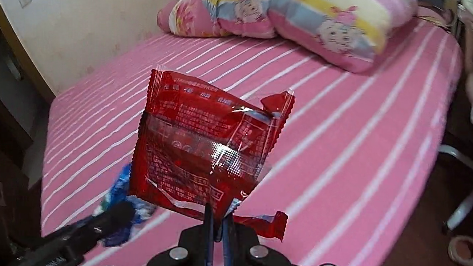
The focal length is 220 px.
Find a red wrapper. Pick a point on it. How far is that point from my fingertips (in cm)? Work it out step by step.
Where the fingertips would meet: pixel (218, 217), depth ≈ 12.9 cm
Red wrapper: pixel (205, 144), depth ≈ 12.7 cm
Forward = object depth − fingertip depth = 12.7 − 12.9 = -0.2 cm
Right of the fingertips ≈ -0.8 cm
Down from the fingertips ≈ -4.3 cm
Distance = √(forward² + right² + down²) = √((-0.2)² + (-0.8)² + (-4.3)²) = 4.4 cm
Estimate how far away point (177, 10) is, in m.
0.900
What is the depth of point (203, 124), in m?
0.127
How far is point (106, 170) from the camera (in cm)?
45.1
